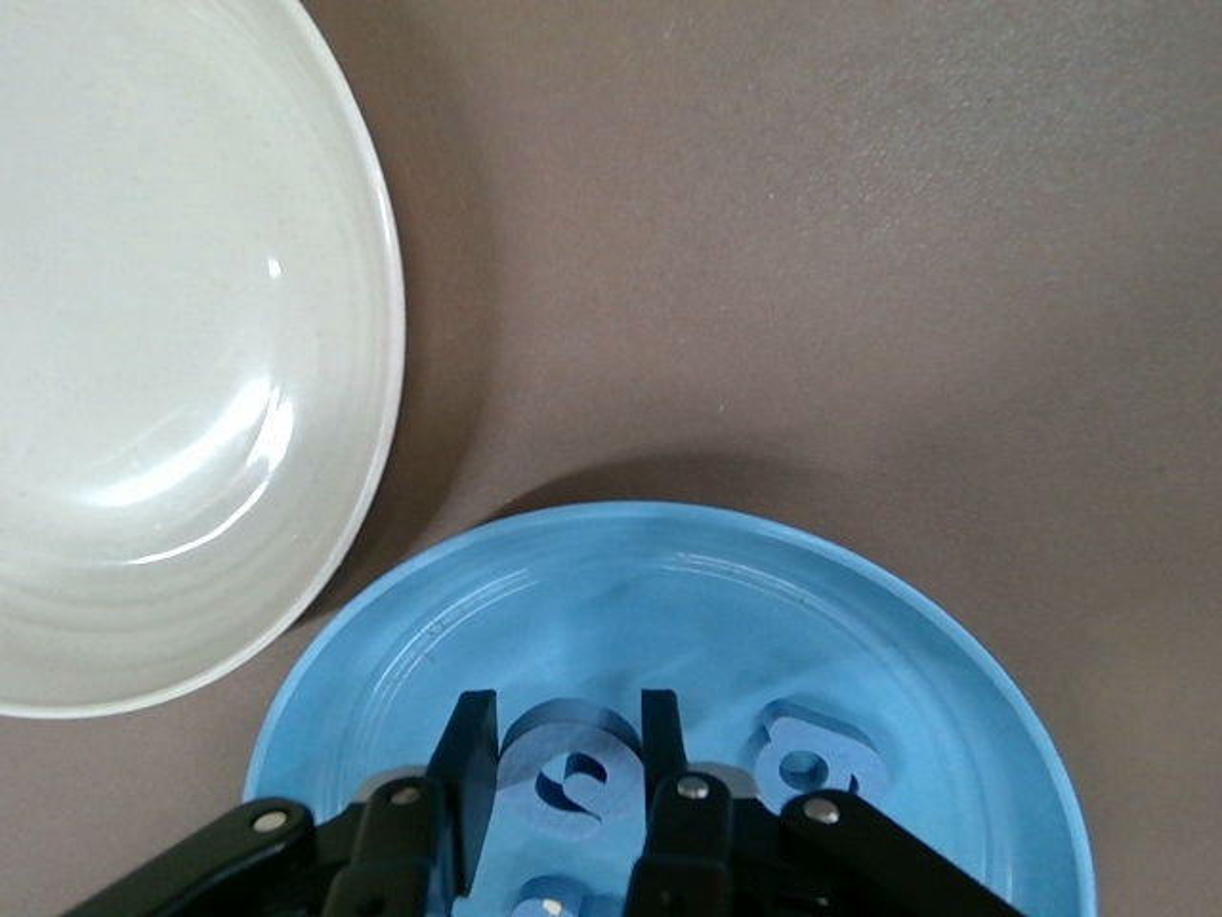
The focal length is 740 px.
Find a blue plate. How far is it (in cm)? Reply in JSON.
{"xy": [600, 602], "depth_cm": 18.1}
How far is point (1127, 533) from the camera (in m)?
0.171
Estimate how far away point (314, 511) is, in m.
0.177
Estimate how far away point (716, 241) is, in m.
0.170
